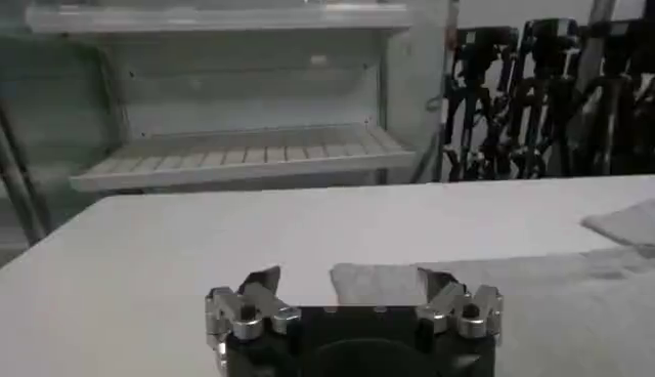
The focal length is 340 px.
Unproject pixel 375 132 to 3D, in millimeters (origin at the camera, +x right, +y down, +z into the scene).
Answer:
(163, -211, 1187)

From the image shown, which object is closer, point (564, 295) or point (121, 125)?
point (564, 295)

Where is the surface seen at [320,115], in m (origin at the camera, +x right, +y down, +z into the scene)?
(-0.028, -0.287, 1.248)

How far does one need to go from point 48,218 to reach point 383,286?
82.1 centimetres

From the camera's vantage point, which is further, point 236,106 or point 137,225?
point 236,106

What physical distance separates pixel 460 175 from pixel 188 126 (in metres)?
0.965

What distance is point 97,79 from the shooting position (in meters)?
1.056

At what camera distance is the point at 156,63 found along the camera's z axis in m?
1.102

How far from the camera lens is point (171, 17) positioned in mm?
785

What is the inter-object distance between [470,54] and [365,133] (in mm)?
402

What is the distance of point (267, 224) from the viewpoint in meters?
0.457

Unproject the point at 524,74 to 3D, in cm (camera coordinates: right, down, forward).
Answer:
(66.6, -40.3, 113.9)

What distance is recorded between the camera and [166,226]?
452mm

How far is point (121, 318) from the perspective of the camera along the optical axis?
29.7cm

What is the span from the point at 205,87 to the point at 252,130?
0.693 ft

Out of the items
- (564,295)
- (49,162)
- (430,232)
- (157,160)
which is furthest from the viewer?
(157,160)

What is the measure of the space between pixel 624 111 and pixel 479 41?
633 mm

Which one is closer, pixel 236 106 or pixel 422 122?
pixel 422 122

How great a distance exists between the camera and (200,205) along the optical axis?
1.688 feet

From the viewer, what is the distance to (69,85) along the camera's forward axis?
2.977 feet

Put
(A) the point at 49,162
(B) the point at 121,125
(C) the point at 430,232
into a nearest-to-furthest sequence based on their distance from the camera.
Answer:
(C) the point at 430,232 → (A) the point at 49,162 → (B) the point at 121,125

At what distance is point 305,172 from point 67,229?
56.2 cm

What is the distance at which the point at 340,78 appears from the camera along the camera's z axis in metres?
1.210
